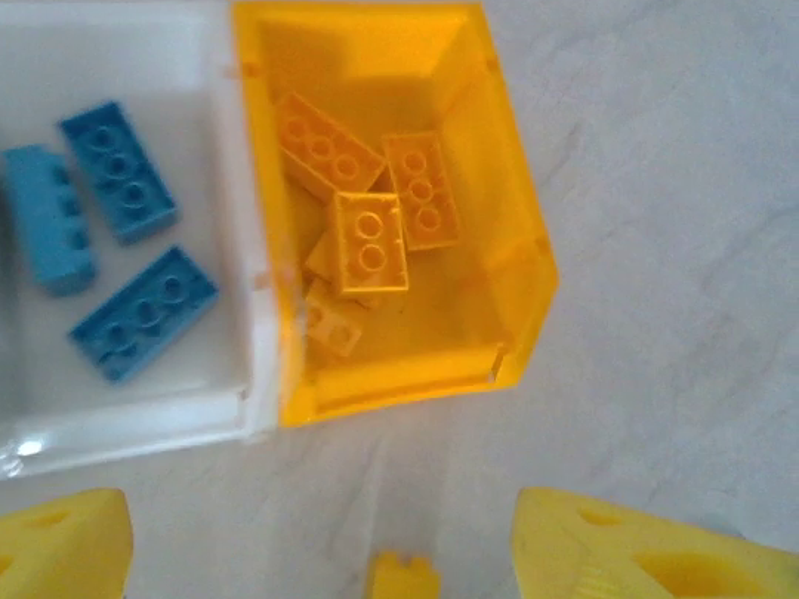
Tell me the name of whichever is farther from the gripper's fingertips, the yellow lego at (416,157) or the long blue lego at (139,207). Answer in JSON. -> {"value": "yellow lego"}
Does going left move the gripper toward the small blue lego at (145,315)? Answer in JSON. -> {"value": true}
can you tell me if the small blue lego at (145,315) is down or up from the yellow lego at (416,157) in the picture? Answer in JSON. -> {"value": "down"}
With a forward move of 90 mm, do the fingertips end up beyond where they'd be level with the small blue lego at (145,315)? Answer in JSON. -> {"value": false}
